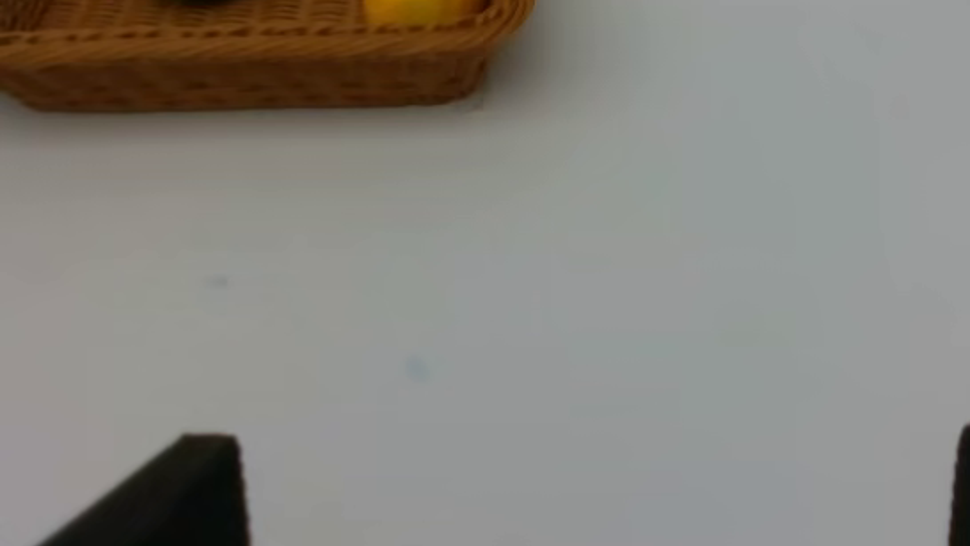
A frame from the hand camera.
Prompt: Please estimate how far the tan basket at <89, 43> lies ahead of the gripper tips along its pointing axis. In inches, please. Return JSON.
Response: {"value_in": 14.6}

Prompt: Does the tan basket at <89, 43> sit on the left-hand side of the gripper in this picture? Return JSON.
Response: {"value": true}

